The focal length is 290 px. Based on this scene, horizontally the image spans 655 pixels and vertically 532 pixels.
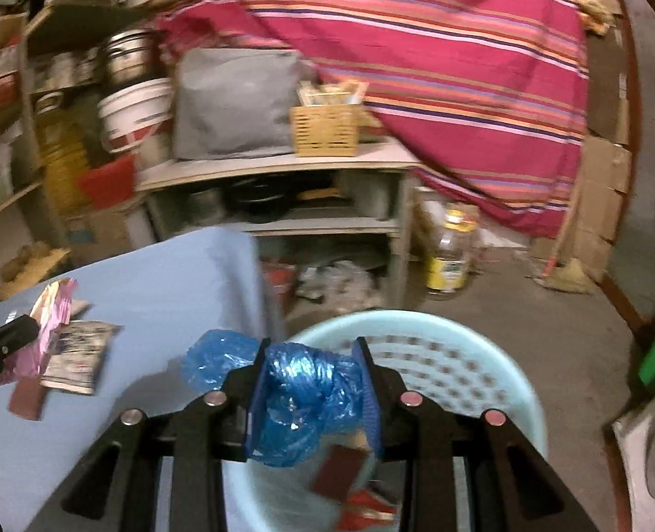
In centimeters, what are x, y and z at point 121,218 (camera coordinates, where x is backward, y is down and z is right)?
(-62.3, -13.3, -55.9)

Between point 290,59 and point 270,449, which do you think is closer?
point 270,449

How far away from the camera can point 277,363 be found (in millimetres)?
104

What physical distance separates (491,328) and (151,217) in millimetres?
1214

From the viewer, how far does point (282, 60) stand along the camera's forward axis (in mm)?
592

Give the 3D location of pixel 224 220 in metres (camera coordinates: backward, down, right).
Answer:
(-0.873, -0.150, -0.330)

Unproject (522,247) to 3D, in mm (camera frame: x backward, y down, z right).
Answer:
(-1261, -102, 1044)

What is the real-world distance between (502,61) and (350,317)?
1.12 m

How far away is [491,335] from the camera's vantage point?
868mm

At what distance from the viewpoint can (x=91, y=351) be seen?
24.2 centimetres

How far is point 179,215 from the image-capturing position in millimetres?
855

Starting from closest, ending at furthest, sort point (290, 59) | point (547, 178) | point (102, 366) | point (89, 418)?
point (89, 418)
point (102, 366)
point (290, 59)
point (547, 178)

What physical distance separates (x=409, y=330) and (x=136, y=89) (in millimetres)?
1063

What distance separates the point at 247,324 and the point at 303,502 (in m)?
0.24

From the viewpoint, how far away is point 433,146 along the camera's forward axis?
0.93 metres

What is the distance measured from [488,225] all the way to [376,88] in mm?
820

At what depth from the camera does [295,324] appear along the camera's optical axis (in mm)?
951

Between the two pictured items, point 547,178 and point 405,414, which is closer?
point 405,414

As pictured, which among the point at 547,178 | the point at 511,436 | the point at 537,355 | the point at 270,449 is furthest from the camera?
the point at 547,178

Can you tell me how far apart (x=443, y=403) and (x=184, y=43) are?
4.439 feet

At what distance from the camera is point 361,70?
79.1 cm

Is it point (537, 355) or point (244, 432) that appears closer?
point (244, 432)

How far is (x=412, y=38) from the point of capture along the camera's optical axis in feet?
2.34
